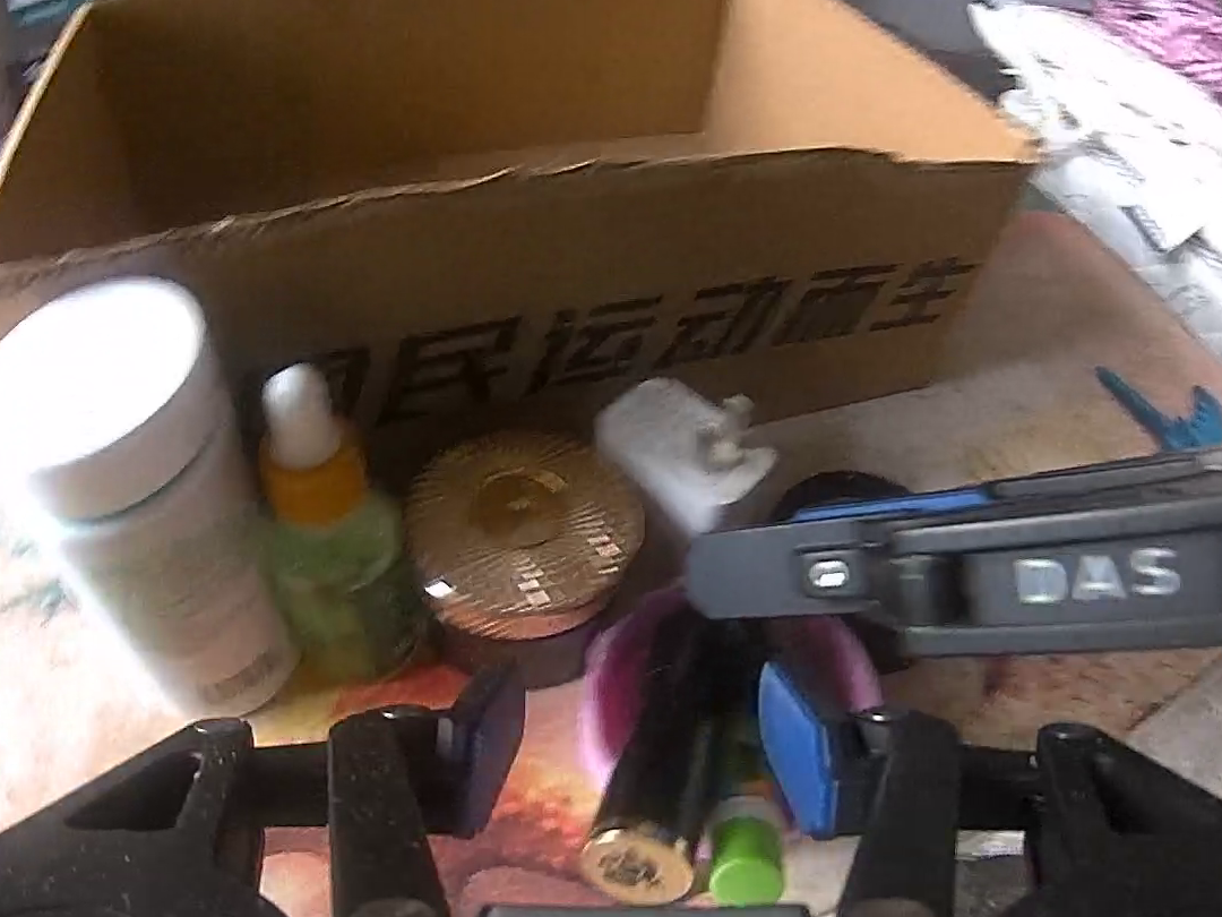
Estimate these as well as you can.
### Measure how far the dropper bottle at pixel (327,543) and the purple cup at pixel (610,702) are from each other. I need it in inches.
3.0

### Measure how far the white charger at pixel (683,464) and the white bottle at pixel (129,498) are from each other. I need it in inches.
5.2

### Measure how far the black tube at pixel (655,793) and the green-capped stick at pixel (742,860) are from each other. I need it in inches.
0.9

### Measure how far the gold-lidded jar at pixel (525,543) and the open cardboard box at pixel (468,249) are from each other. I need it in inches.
2.8

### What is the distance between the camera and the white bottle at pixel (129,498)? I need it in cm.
13.4

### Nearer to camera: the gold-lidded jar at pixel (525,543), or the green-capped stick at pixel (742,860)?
green-capped stick

